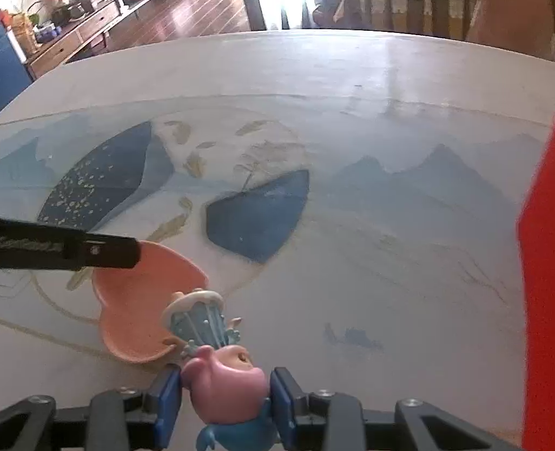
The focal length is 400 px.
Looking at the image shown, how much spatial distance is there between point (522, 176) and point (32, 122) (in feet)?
1.88

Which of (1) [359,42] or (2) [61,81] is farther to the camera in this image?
(2) [61,81]

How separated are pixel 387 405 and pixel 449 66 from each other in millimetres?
382

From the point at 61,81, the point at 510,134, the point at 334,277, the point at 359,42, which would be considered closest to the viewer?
the point at 334,277

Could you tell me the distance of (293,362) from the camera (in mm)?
209

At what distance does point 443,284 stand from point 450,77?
0.888 feet

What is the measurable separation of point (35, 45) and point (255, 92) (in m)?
2.52

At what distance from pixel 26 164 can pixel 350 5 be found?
80.2cm

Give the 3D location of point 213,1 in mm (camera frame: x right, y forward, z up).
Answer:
(-508, 3254, 2060)

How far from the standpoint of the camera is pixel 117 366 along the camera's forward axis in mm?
217

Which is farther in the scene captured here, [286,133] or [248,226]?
[286,133]

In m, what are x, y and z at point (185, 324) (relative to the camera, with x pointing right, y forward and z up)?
(-0.033, 0.140, -0.035)

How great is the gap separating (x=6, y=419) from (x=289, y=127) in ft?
1.06

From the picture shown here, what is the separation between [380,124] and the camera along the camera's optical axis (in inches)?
13.54

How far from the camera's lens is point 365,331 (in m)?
0.22

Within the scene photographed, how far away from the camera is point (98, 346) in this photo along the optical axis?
0.23 m

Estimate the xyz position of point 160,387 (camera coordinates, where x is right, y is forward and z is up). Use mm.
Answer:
(-32, 103, -45)

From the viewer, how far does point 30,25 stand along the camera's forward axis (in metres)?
2.09

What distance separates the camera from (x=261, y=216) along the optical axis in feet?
0.94

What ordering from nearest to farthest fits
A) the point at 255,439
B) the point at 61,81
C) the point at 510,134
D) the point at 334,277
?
the point at 255,439 → the point at 334,277 → the point at 510,134 → the point at 61,81

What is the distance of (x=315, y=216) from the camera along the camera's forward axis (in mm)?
279

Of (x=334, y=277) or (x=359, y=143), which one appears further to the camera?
(x=359, y=143)

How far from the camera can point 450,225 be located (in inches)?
10.24
